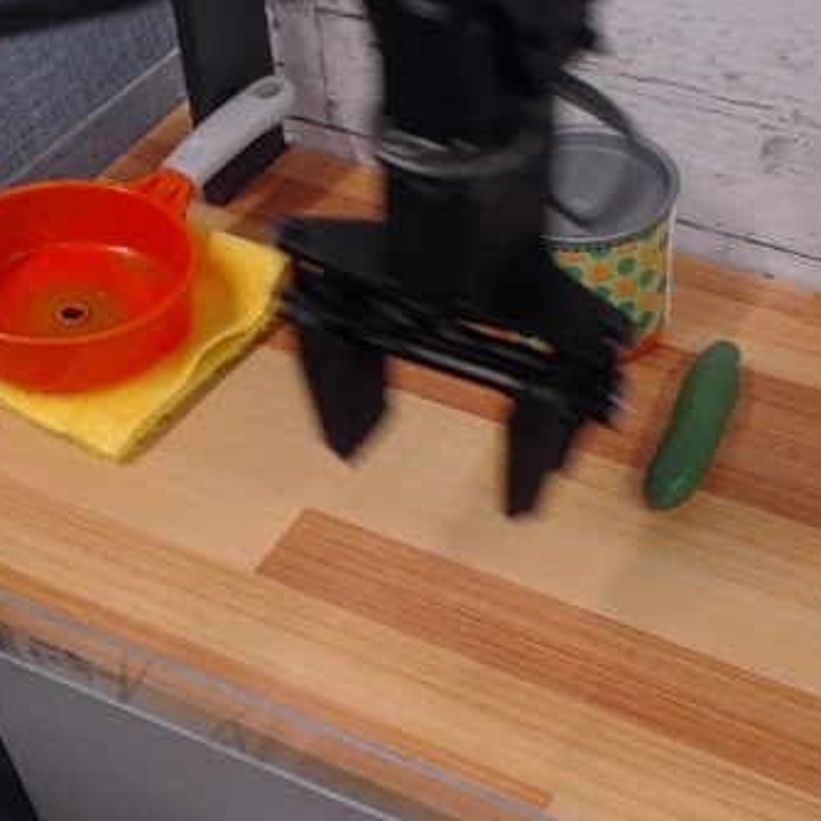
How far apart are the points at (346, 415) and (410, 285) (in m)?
0.056
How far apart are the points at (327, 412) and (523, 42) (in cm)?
13.4
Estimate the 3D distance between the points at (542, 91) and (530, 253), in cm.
6.0
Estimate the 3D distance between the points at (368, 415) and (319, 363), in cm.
3.3
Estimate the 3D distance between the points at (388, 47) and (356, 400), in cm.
11.6
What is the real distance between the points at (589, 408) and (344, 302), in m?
0.073
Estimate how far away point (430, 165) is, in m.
0.338
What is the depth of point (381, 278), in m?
0.381
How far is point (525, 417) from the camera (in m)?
0.384
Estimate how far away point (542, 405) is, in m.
0.379
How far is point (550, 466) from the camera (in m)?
0.394
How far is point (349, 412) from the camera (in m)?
0.418
